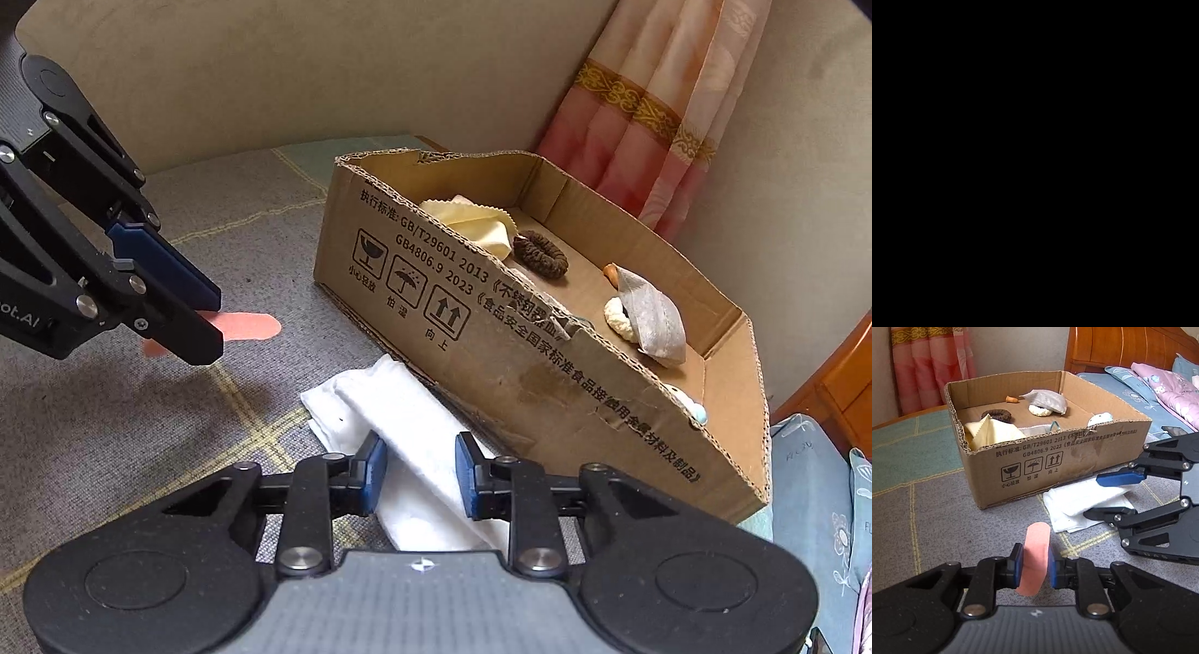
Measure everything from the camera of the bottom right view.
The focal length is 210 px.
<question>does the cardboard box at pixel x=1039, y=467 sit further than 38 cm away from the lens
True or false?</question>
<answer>False.</answer>
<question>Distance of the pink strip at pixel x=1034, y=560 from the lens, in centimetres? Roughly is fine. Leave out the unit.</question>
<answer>15</answer>
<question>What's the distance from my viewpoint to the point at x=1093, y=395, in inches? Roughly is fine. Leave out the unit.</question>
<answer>14</answer>
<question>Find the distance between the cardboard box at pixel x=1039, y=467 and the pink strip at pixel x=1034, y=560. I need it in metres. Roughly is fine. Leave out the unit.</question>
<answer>0.10</answer>
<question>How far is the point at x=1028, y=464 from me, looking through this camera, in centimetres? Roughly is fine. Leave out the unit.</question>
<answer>20</answer>
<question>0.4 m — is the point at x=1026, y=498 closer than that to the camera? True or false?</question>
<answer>True.</answer>
